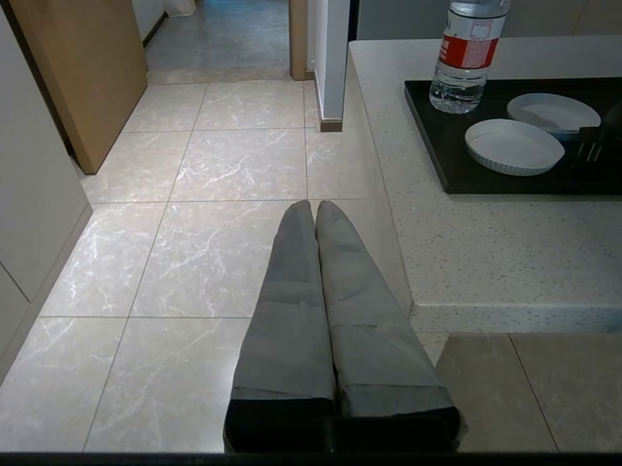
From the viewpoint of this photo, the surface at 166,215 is 69.7 in away.
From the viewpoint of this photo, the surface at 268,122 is 95.4 in away.
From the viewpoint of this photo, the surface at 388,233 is 17.6 in away.
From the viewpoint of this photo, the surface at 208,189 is 75.9 in away.
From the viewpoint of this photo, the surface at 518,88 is 24.8 in away.
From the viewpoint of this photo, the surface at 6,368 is 46.1 in away.
